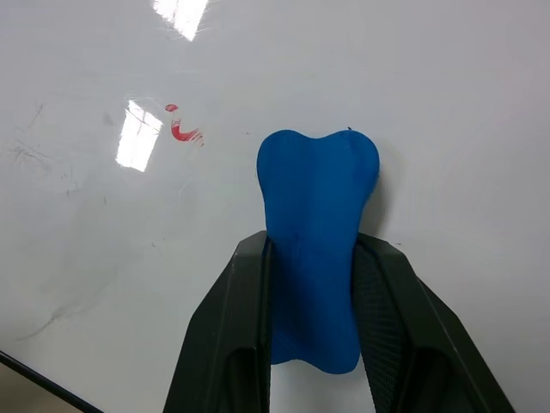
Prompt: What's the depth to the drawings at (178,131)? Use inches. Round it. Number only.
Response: 5

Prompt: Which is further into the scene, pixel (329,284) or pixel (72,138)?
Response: pixel (72,138)

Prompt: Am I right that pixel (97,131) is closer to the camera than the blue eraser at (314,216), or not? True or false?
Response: False.

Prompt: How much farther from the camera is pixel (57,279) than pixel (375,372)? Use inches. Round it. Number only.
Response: 2

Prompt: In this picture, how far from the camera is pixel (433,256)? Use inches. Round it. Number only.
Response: 4

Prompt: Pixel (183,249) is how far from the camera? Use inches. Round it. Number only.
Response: 5

